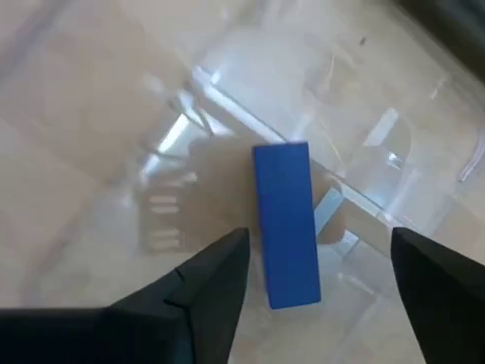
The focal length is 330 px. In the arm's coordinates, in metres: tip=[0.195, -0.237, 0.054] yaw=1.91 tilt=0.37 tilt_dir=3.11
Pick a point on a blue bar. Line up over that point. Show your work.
Blue bar: pixel (287, 224)
Going straight down, the gripper lands at: (303, 225)
Error right in the image ≈ -0.007 m
Error up in the image ≈ 0.000 m
Image right, in the arm's axes = (cos(yaw), sin(yaw)) = (cos(1.91), sin(1.91)) = (-0.333, 0.943)
Image up, in the arm's axes = (-sin(yaw), cos(yaw)) = (-0.943, -0.333)
Move = error right * image right + error up * image up = -0.007 * (-0.333, 0.943) + 0.000 * (-0.943, -0.333) = (0.002, -0.007) m
New position = tip + move = (0.195, -0.237) + (0.002, -0.007) = (0.197, -0.244) m
Distance to move = sqrt(0.002^2 + (-0.007)^2) = 0.007 m
Lined up before the move (within 0.02 m)? 0.007 < 0.02, so yes
